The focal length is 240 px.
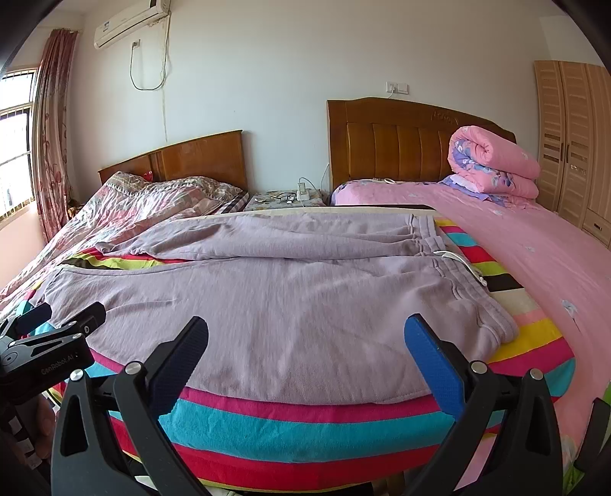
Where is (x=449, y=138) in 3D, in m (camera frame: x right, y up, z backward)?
(1.073, 0.859, -1.384)

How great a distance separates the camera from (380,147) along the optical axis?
1.423m

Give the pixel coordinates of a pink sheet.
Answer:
[535, 248]

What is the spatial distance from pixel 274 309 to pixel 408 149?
61.65 inches

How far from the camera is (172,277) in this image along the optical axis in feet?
1.228

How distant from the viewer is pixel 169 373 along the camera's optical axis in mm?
67

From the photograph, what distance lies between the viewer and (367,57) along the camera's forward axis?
4.085 ft

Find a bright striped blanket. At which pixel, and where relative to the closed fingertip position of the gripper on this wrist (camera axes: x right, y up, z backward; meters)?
[306, 427], offset (-0.002, -0.118, -0.037)

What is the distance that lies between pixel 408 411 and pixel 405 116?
5.711 feet

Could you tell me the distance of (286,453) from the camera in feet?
0.476

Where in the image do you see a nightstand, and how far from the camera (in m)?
(286,198), 1.492 m

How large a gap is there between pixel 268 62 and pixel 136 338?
180.2 centimetres

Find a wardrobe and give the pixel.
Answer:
(573, 141)

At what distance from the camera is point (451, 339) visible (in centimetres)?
21.3

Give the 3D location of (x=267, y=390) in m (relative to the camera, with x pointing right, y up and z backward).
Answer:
(-0.038, -0.133, -0.199)

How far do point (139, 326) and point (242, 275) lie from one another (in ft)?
0.617

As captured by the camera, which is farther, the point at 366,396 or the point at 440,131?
the point at 440,131

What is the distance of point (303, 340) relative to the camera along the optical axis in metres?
0.253

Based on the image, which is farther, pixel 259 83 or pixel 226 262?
pixel 259 83

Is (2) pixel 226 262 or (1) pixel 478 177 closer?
(2) pixel 226 262

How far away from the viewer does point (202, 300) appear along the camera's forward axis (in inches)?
12.67
